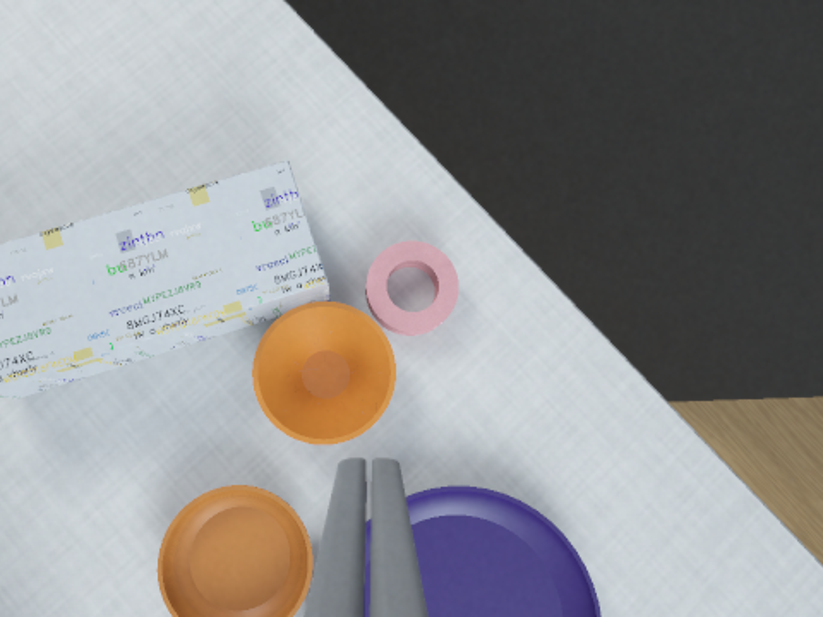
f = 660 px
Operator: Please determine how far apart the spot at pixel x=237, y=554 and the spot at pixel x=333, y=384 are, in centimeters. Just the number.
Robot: 11.2
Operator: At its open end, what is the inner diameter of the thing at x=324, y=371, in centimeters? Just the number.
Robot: 7.6
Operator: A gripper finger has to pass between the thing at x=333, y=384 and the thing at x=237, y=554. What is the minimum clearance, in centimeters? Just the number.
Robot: 3.3
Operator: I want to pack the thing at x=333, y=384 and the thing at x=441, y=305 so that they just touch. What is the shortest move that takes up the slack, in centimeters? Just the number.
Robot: 1.0
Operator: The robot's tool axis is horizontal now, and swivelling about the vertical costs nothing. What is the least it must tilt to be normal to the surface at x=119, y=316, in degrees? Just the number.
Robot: 90
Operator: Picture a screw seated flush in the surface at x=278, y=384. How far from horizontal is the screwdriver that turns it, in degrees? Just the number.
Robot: 43
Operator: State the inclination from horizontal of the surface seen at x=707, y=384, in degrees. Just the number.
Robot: 90
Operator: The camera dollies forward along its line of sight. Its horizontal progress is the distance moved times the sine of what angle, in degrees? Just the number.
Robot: 11
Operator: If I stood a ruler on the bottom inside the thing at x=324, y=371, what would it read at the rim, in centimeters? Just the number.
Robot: 2.5
